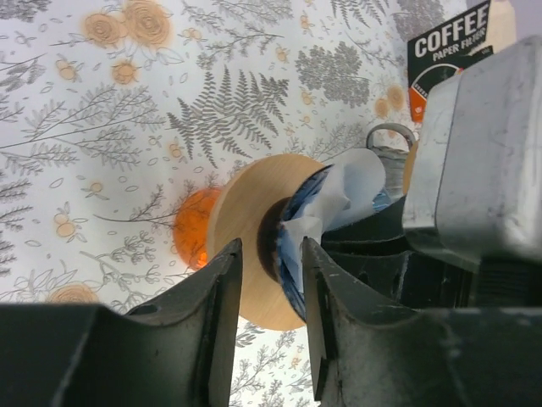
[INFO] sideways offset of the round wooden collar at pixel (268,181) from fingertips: 3 mm to the left.
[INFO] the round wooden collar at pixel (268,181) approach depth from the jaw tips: 69 mm.
